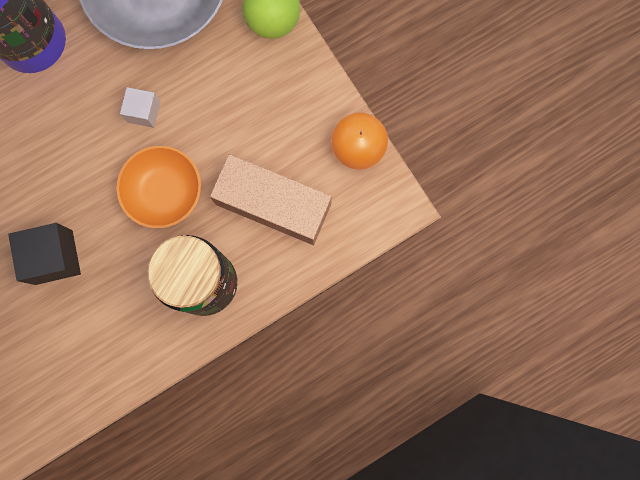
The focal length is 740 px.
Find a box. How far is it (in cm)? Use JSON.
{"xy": [271, 199], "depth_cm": 85.3}
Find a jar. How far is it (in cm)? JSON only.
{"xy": [191, 276], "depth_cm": 75.0}
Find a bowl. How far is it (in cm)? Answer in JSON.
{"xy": [158, 186], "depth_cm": 90.5}
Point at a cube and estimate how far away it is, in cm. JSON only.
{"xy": [140, 107], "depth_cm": 88.8}
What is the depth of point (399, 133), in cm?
155.1
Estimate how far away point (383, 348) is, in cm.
148.7
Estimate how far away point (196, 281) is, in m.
0.749
